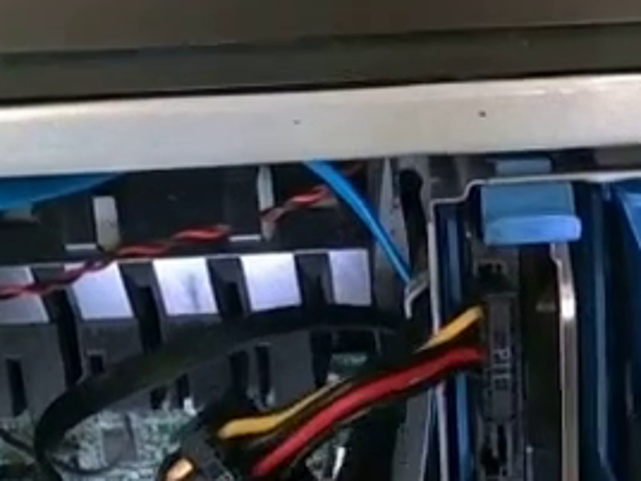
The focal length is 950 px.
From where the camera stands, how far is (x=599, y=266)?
200mm

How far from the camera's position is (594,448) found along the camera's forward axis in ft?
0.697

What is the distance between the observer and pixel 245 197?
214 mm

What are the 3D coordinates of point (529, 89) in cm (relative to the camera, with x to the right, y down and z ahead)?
(3.2, -2.3, 14.1)

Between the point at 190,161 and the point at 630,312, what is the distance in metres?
0.104

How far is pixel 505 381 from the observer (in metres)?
0.174

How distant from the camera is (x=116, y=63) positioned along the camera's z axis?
0.146 meters

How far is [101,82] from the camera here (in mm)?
147

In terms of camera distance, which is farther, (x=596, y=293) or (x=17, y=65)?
(x=596, y=293)

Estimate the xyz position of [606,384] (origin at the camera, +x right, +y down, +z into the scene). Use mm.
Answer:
(65, 33, 210)

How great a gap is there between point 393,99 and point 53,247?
114 millimetres

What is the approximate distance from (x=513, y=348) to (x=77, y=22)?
9.2 centimetres

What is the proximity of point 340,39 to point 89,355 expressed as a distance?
0.440ft

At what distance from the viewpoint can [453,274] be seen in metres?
0.172

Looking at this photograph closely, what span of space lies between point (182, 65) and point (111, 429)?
21.6 centimetres

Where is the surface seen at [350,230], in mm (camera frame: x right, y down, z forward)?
(7, -2, 221)

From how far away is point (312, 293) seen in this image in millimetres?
231

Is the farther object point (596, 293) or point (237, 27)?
point (596, 293)

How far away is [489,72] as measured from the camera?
14.0cm

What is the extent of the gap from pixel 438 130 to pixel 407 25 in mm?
17
